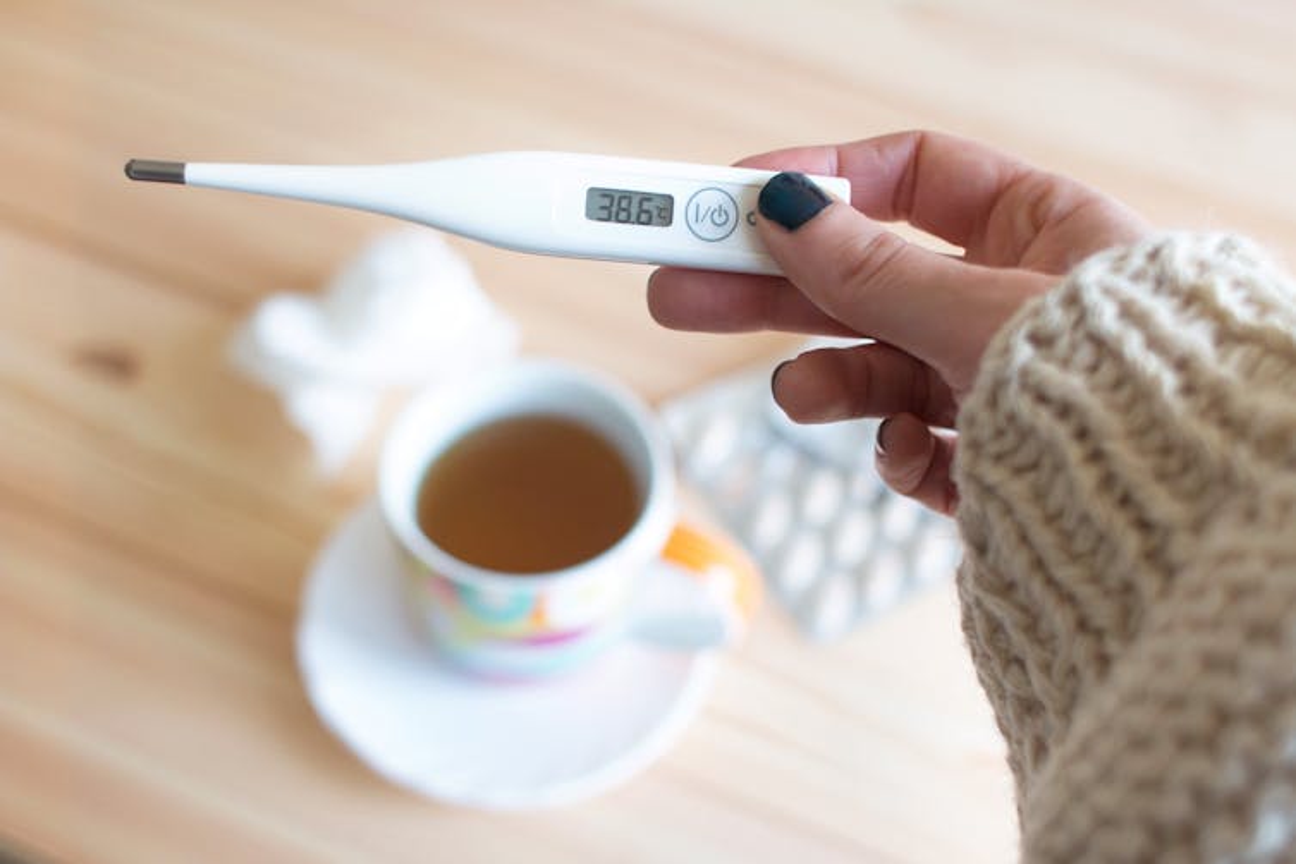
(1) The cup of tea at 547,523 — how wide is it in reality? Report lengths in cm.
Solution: Looks like 8 cm.
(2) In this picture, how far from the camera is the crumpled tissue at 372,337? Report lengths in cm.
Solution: Roughly 51 cm.
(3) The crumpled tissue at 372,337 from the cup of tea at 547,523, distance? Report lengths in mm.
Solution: Just about 75 mm.
